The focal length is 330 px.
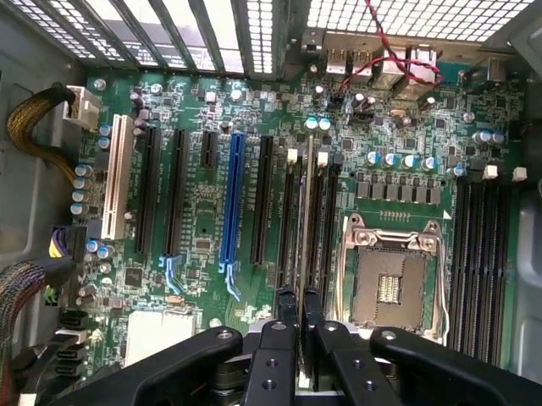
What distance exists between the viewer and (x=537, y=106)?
0.752 feet

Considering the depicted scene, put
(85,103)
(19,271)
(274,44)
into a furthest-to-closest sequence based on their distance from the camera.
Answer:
(85,103) > (274,44) > (19,271)

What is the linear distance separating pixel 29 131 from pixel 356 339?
19.1 cm

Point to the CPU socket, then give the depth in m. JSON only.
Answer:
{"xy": [390, 271], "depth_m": 0.236}

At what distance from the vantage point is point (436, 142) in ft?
0.792

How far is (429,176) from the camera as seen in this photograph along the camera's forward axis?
0.240 metres

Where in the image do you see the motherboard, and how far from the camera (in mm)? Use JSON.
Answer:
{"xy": [203, 229], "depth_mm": 238}

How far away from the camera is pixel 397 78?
22.2 centimetres

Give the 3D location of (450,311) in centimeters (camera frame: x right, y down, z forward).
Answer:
(12.8, 7.4, 23.4)

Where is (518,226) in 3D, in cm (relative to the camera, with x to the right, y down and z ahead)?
(18.0, 1.4, 23.9)

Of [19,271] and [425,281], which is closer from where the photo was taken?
[19,271]

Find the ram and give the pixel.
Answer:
(306, 211)

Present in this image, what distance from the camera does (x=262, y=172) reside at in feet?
0.758

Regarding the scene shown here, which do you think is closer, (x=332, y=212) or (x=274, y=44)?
(x=274, y=44)

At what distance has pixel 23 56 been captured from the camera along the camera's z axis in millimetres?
192

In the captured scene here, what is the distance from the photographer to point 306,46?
219 mm

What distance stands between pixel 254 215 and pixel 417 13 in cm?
15.3

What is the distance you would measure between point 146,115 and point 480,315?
0.277 metres

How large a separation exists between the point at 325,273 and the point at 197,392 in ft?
0.497

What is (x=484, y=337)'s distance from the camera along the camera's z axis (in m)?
0.233
